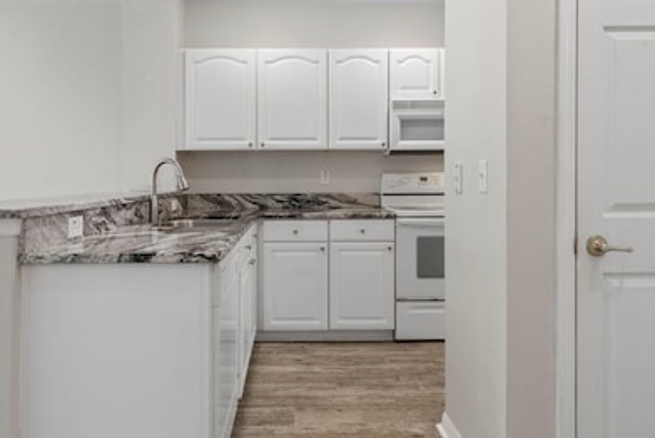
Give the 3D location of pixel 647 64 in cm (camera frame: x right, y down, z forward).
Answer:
(105, -52, 164)

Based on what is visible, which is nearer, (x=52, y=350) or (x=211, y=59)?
(x=52, y=350)

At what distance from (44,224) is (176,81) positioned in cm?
215

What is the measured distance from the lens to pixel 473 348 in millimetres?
1986

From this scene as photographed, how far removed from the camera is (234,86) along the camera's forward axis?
3630mm

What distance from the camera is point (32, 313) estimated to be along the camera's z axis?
1586 mm

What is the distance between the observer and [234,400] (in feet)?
7.45

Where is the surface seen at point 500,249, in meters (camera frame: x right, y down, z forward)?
(0.58, 0.10, 1.71)

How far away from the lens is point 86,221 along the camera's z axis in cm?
205

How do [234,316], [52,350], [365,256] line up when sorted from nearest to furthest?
[52,350], [234,316], [365,256]

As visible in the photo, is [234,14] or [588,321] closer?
[588,321]

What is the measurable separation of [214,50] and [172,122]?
2.14 feet

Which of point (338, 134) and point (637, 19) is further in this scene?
point (338, 134)

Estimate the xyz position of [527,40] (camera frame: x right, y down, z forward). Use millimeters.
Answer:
(653, -592, 1594)

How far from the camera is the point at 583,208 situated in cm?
167

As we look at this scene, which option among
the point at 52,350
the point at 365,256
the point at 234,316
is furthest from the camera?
the point at 365,256

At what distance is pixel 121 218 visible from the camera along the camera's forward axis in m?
2.48

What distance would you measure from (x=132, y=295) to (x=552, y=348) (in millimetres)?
1412

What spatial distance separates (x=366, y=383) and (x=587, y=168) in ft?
5.85

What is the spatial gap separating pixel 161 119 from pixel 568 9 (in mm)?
2841

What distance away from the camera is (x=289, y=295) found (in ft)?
11.6

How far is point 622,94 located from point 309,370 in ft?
7.38

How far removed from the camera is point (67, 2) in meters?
3.72
